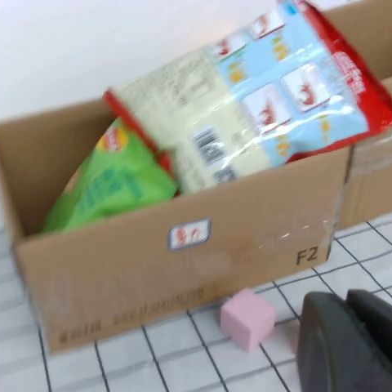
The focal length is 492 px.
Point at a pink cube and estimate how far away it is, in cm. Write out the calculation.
Pixel: (247, 319)
Edges: (228, 299), (267, 337)
Apparent span = √((267 − 228)² + (337 − 299)²) = 54 px
Actual span ≈ 4.9 cm
Depth = focal length × actual span ÷ apparent span = 492 × 4.9 ÷ 54 = 44.6 cm
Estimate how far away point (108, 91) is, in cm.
48.6
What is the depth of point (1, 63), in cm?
50.4
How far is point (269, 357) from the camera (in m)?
0.450
